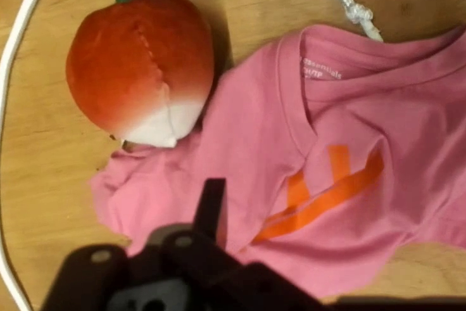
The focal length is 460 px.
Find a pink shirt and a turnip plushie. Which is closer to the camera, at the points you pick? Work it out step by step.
Pink shirt: pixel (250, 128), depth ≈ 25.5 cm
Turnip plushie: pixel (140, 65), depth ≈ 21.4 cm
Compare the depths: 21.4 < 25.5
Closer to the camera: turnip plushie
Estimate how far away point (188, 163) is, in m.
0.255
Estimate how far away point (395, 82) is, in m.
0.251
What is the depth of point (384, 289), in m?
0.301
